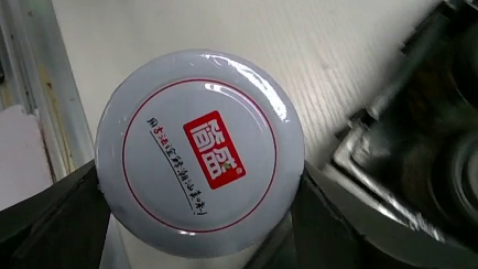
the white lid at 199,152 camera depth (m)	0.124
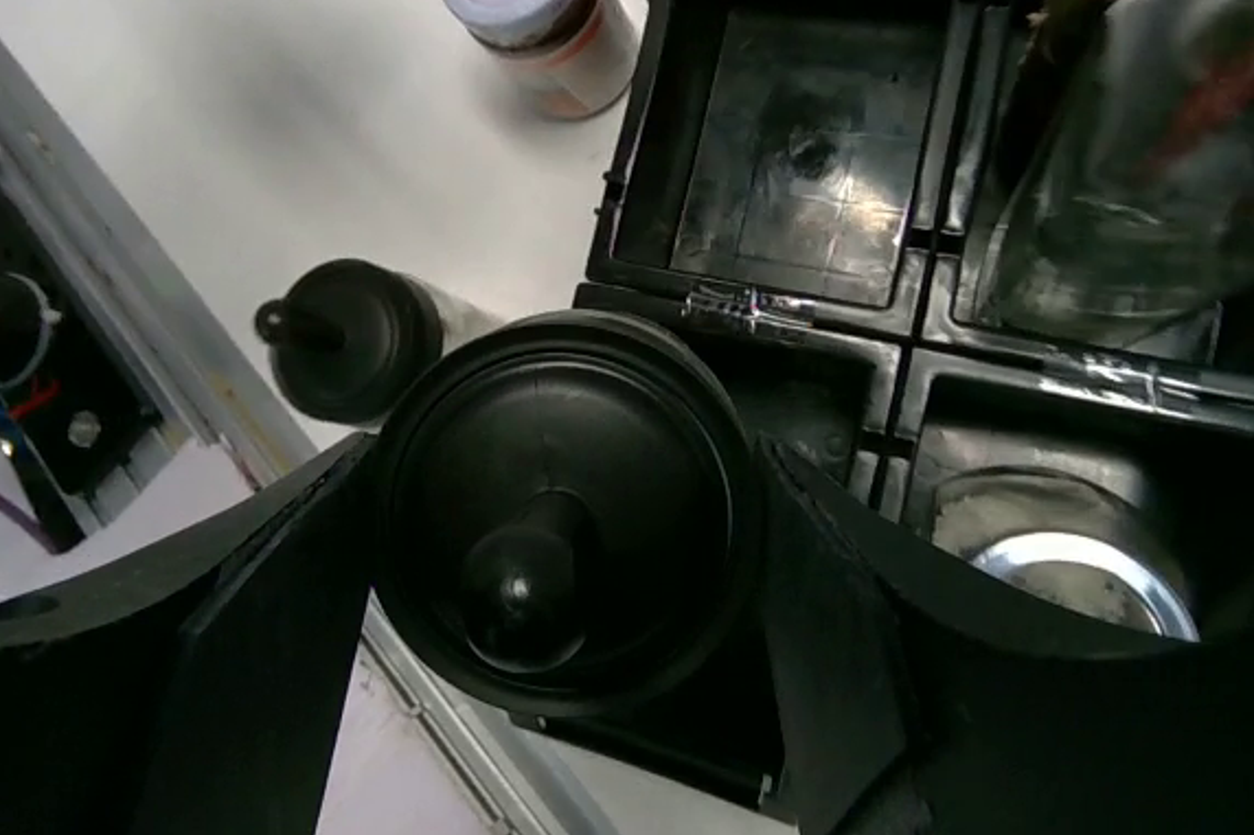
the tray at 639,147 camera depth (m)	0.326
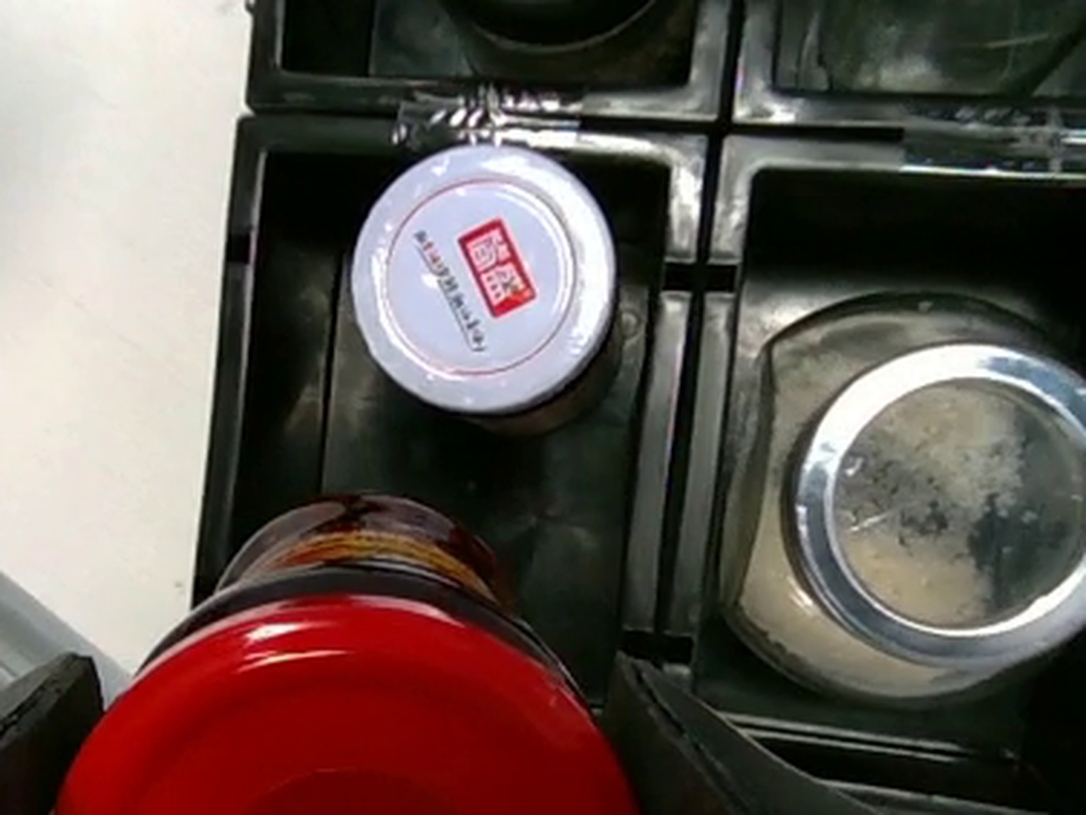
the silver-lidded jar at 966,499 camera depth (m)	0.236
